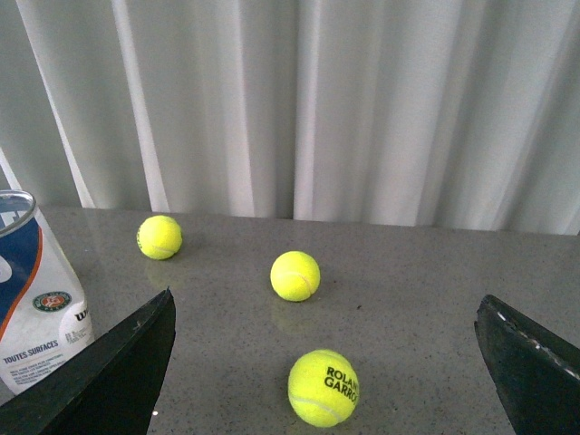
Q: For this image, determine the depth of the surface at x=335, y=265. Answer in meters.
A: Estimated at 0.572m.
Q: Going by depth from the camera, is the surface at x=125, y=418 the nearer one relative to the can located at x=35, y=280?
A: yes
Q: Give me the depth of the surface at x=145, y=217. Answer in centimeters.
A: About 69.0cm from the camera.
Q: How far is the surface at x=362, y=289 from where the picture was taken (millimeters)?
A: About 525mm from the camera.
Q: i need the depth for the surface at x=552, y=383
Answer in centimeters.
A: About 7.4cm.
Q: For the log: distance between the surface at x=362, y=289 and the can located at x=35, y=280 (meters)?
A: Roughly 0.396m in a straight line.
